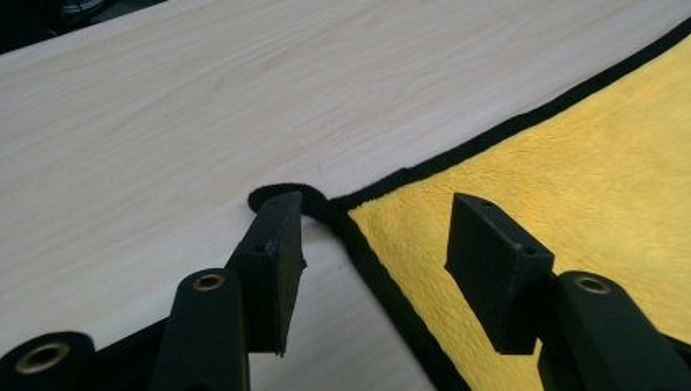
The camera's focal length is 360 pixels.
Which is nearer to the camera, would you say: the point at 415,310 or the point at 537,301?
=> the point at 537,301
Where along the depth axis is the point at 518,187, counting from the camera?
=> approximately 18.1 cm
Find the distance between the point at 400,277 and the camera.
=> approximately 15.9 cm
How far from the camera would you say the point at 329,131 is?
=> approximately 20.5 cm
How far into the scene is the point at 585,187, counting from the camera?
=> approximately 18.0 cm
